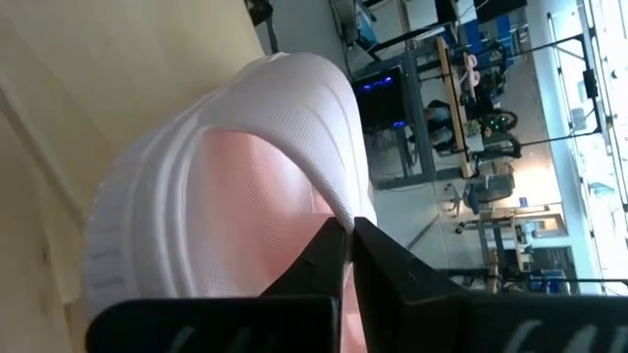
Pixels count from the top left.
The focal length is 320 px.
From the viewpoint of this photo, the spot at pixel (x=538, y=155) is 409.5 cm away.
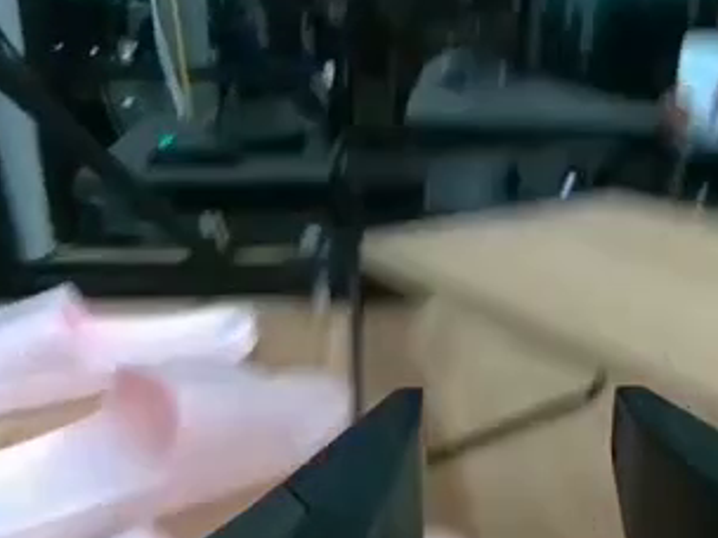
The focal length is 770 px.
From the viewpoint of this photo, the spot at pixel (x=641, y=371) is 24.7 cm away.
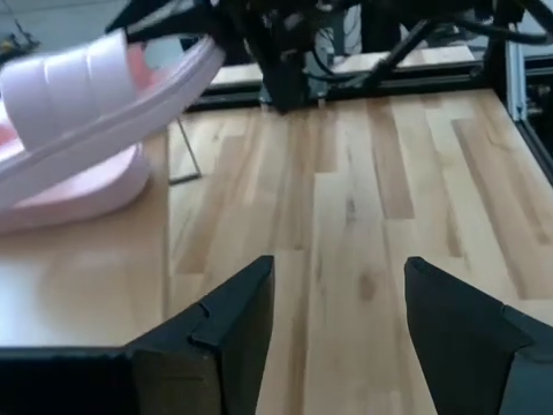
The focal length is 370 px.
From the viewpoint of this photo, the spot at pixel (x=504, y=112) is 59.9 cm away.
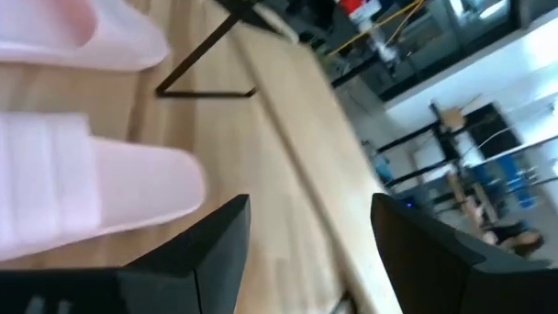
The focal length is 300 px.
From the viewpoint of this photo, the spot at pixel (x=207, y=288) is 6.5 cm away.
